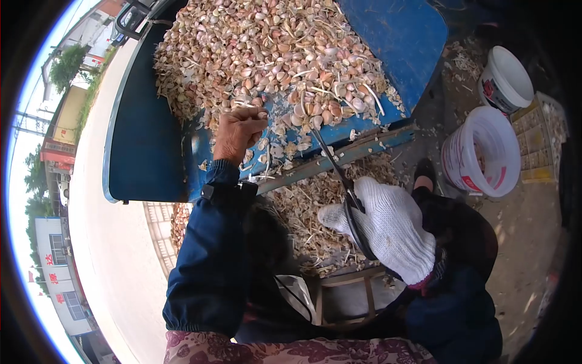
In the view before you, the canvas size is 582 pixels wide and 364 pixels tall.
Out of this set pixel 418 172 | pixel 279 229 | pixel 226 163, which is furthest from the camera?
pixel 279 229

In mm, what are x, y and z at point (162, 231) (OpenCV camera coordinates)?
(-631, 227, 738)

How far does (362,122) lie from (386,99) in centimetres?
7.6

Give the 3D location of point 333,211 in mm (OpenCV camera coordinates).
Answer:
(43, 26, 183)

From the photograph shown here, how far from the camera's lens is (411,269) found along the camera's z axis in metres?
0.147

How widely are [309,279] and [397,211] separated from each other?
0.632 metres

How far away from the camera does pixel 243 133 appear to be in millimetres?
293

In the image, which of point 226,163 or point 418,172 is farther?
point 418,172

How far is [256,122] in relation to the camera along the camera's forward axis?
313 mm

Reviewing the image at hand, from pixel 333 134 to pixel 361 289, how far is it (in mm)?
663

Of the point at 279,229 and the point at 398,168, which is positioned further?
the point at 279,229

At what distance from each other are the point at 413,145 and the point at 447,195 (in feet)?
0.829

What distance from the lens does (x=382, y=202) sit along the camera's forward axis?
0.571 ft

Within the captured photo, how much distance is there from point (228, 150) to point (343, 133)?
0.222 metres

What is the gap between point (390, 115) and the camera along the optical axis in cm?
31.9

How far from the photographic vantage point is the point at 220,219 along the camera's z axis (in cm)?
27.7

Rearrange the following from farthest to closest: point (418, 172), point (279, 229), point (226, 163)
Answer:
point (279, 229), point (418, 172), point (226, 163)

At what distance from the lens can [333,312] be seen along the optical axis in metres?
0.687

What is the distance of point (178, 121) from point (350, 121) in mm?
547

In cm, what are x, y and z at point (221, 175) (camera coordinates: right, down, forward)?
(-11.0, -1.5, 27.8)

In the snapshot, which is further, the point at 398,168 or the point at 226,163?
the point at 398,168

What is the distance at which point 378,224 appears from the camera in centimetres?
16.8

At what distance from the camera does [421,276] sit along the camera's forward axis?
5.43 inches
